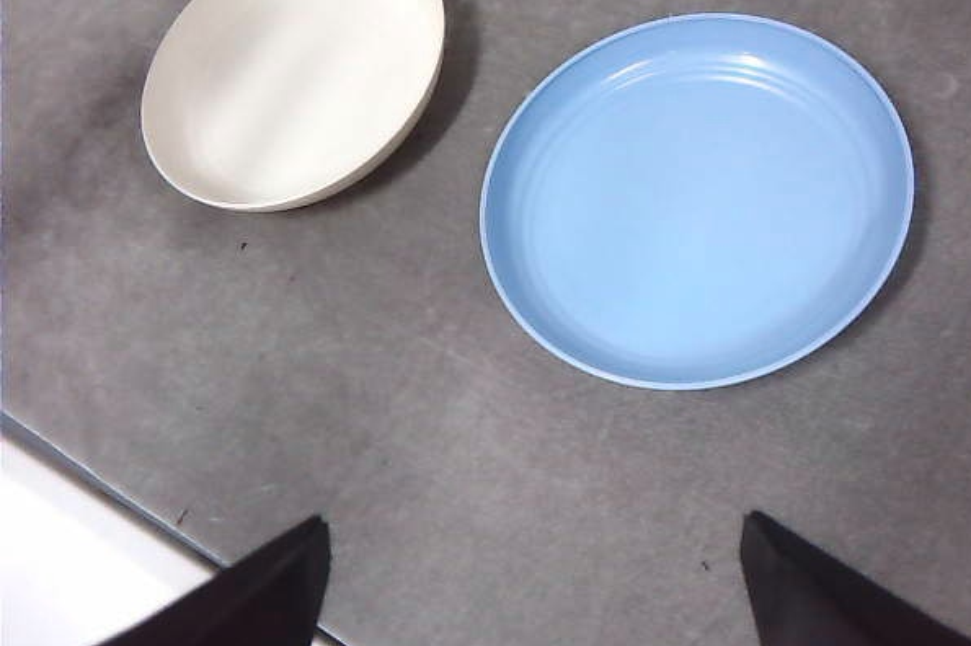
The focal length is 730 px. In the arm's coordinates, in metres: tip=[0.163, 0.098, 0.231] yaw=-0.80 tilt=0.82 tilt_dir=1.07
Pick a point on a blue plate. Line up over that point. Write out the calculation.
Blue plate: at (697, 191)
Going straight down, the gripper lands at: (682, 621)
Error right in the picture ≈ 0.024 m
Error up in the picture ≈ 0.203 m
Picture right, in the arm's axes = (cos(yaw), sin(yaw)) = (cos(-0.80), sin(-0.80)) = (0.697, -0.717)
Picture up, in the arm's axes = (-sin(yaw), cos(yaw)) = (0.717, 0.697)
Move = error right × picture right + error up × picture up = 0.024 × (0.697, -0.717) + 0.203 × (0.717, 0.697) = (0.162, 0.124) m
Target = tip + move = (0.163, 0.098) + (0.162, 0.124) = (0.325, 0.222) m
Distance to move = √(0.162² + 0.124²) = 0.204 m
Lined up to begin with (within 0.02 m)? 0.204 ≥ 0.02, so no
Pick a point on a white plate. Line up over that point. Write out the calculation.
White plate: at (291, 79)
Going straight down, the gripper lands at: (682, 621)
Error right in the picture ≈ -0.215 m
Error up in the picture ≈ 0.322 m
Picture right, in the arm's axes = (cos(yaw), sin(yaw)) = (cos(-0.80), sin(-0.80)) = (0.697, -0.717)
Picture up, in the arm's axes = (-sin(yaw), cos(yaw)) = (0.717, 0.697)
Move = error right × picture right + error up × picture up = -0.215 × (0.697, -0.717) + 0.322 × (0.717, 0.697) = (0.081, 0.379) m
Target = tip + move = (0.163, 0.098) + (0.081, 0.379) = (0.244, 0.477) m
Distance to move = √(0.081² + 0.379²) = 0.388 m
Lined up to begin with (within 0.02 m)? 0.388 ≥ 0.02, so no
